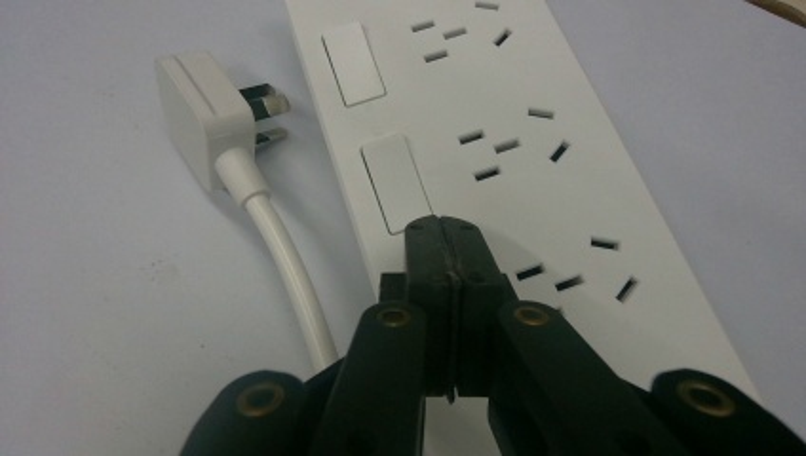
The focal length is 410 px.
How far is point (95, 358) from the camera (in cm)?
13.7
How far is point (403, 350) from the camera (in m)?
0.06
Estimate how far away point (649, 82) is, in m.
0.16
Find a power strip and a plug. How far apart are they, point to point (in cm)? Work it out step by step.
Power strip: at (472, 135), depth ≈ 12.6 cm
Plug: at (213, 111), depth ≈ 12.1 cm
Difference across the image ≈ 7.7 cm
Depth difference = 12.6 - 12.1 = 0.5 cm
Total distance = √(difference across the image² + depth difference²) = √(7.7² + 0.5²) = 7.7 cm
